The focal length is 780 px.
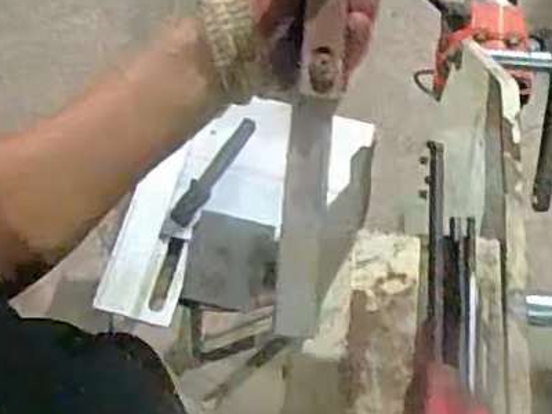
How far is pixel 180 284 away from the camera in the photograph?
1.011m

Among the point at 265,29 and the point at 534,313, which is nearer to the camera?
the point at 265,29

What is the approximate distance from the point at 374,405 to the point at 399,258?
98 mm

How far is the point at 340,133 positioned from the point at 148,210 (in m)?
0.286

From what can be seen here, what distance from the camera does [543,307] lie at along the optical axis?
2.465ft

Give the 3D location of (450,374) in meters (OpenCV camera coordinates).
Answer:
(0.109, 0.105, 0.480)

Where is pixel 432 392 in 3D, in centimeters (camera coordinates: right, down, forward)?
(9.6, 11.3, 47.1)

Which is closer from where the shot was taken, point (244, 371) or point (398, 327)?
point (398, 327)

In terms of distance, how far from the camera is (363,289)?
0.514 metres

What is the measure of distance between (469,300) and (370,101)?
2.160 ft

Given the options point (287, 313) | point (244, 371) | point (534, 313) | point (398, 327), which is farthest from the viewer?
point (244, 371)

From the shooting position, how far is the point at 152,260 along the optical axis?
103.2 centimetres

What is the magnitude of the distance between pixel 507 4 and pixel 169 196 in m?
0.507

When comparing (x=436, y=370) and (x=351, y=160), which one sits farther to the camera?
(x=351, y=160)

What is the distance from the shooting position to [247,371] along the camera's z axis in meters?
1.500

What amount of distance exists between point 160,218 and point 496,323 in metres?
0.633

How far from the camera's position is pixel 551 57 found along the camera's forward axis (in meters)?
0.746

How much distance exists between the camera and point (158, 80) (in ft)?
1.548

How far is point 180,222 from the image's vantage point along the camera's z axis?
1.043 meters

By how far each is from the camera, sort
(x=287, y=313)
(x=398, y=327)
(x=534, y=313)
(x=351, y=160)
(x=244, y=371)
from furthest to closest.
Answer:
(x=244, y=371)
(x=351, y=160)
(x=534, y=313)
(x=398, y=327)
(x=287, y=313)

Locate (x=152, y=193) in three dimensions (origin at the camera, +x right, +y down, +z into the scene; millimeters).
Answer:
(-170, -18, 1078)

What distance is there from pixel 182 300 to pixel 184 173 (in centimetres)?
18.3

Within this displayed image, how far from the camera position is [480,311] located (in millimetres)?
502
